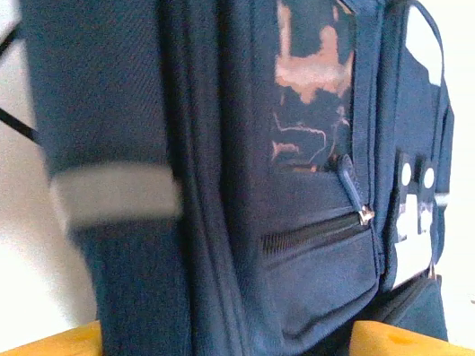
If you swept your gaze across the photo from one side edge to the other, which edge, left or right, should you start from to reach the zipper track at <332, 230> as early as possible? Right
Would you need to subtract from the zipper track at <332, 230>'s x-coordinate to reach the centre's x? Yes
